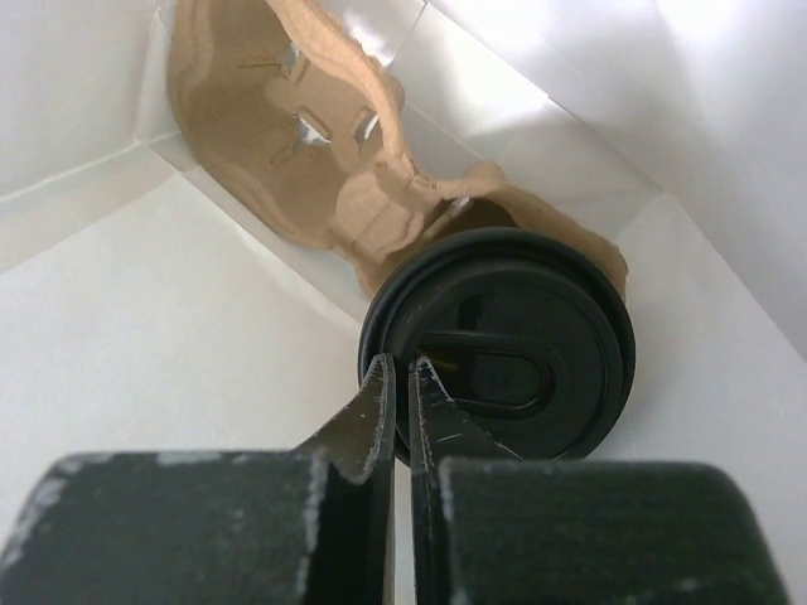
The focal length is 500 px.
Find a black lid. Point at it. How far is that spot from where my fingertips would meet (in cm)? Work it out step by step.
Where the fingertips would meet: pixel (405, 361), depth ≈ 14.9 cm
Black lid: pixel (522, 328), depth ≈ 15.4 cm
Ahead = object depth − fingertip depth = 15.4 − 14.9 = 0.5 cm
Right of the fingertips ≈ 3.7 cm
Down from the fingertips ≈ -1.0 cm
Total distance = √(ahead² + right² + down²) = √(0.5² + 3.7² + (-1.0)²) = 3.9 cm
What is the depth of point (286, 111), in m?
0.240
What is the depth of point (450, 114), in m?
0.234
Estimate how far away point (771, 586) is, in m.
0.029
